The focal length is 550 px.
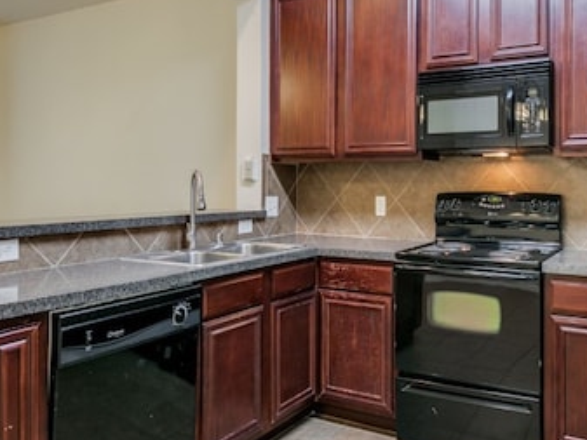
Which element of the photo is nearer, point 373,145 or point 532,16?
point 532,16

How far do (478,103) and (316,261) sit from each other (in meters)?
1.14

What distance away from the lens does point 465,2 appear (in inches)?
100

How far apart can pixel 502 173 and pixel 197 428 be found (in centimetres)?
187

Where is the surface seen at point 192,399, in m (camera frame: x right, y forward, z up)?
(-0.36, 2.26, -0.68)

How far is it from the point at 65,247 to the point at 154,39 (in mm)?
2549

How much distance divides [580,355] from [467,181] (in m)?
1.13

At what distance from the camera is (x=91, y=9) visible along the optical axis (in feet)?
16.1

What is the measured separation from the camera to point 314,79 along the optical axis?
3.12m

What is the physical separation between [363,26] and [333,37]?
7.5 inches

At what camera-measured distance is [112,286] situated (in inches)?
76.9

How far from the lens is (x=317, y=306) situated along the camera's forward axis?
113 inches

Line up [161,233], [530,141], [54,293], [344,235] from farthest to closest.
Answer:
1. [344,235]
2. [161,233]
3. [530,141]
4. [54,293]

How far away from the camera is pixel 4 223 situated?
7.60ft

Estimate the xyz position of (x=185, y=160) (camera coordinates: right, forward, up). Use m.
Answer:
(-0.77, 4.28, 0.45)

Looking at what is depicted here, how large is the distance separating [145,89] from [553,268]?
11.4ft

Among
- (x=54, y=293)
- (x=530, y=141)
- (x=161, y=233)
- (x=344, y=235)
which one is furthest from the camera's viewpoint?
(x=344, y=235)

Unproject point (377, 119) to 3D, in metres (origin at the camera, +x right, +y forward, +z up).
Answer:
(0.45, 2.89, 0.54)

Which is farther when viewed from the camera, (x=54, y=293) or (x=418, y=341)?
(x=418, y=341)

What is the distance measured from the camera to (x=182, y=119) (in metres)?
4.28

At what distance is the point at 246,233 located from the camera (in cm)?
322

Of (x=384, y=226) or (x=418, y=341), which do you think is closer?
(x=418, y=341)

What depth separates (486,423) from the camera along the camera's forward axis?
92.7 inches
